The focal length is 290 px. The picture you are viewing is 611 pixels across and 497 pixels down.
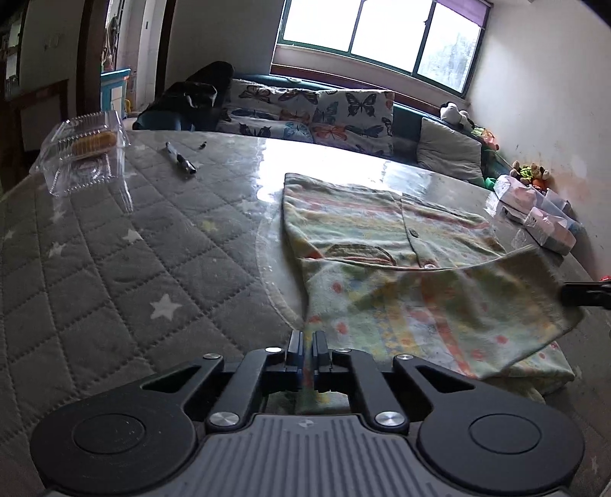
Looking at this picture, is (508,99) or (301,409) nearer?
(301,409)

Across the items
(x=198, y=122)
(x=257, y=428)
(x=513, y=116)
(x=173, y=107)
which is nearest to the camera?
(x=257, y=428)

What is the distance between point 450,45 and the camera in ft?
6.617

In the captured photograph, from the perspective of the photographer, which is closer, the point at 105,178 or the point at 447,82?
the point at 105,178

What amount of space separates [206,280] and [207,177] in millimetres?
197

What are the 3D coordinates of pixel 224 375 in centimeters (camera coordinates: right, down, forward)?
(-2.8, 3.6, 8.9)

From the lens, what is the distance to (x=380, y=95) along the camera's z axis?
1655 millimetres

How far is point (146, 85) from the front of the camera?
2923mm

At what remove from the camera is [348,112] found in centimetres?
168.6

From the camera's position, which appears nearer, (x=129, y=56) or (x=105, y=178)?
(x=105, y=178)

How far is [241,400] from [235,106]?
6.206 feet

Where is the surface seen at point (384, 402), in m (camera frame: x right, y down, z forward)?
(0.021, 0.036, 0.069)

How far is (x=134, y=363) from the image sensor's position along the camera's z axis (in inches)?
5.91

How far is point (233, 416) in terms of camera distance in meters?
0.062

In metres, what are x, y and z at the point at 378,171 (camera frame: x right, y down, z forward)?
(0.135, -0.187, 0.509)

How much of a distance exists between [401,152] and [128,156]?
196.2cm

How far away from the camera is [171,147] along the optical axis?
39.9cm

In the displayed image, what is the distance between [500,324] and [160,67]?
7.664 feet

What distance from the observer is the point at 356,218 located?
34.6 cm

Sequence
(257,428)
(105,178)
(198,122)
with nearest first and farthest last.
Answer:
(257,428)
(105,178)
(198,122)

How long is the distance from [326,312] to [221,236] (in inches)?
5.15

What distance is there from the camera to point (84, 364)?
13.6cm

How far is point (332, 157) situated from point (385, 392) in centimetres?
50.0
